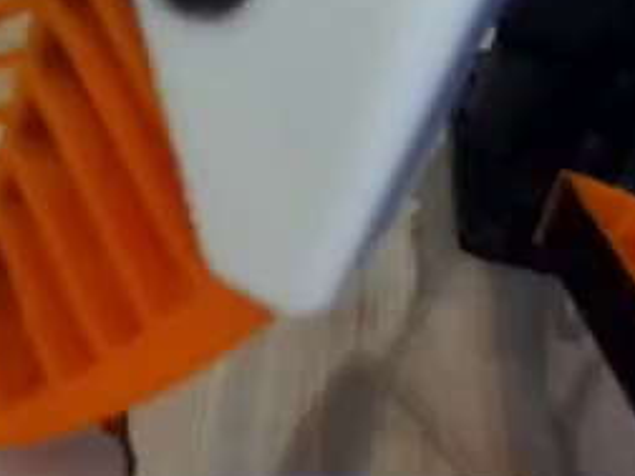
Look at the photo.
How much more distant than pixel (386, 64) is pixel (223, 338) (millimeters)?
Answer:
21mm behind.
From this vantage point, how far off is pixel (23, 202) (millimeters)?
Answer:
121mm, roughly.
How much further from the camera does pixel (371, 321) appear to be than pixel (351, 99) (millimeters)?
Answer:
315mm.
Compute the depth of pixel (301, 91) in camera coordinates. [millimeters]
Answer:
The camera is 97mm from pixel (301, 91).
How far does pixel (223, 338) sit from pixel (122, 54) (millimeters)?
Answer:
I'd say 37mm.
Checking: how far is pixel (122, 54) from my camera right now (millimeters)?
Answer:
Close to 107mm.
